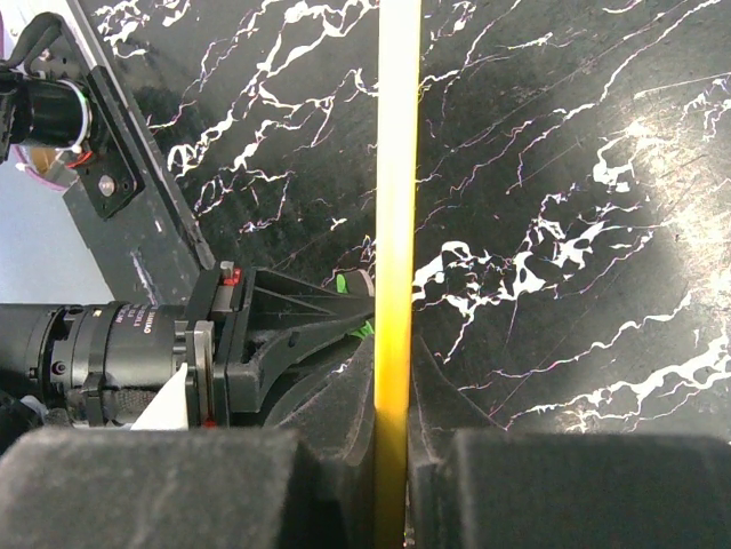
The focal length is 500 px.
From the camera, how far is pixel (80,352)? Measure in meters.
About 0.221 meters.
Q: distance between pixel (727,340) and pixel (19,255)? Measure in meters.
Roughly 0.705 meters.
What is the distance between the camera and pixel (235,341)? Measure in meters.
0.217 meters, roughly.
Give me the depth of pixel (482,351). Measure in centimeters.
34.9 centimeters, roughly.
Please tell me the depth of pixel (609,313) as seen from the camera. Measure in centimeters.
Close to 30.4 centimeters.
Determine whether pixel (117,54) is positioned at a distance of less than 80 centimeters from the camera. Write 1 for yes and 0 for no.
1
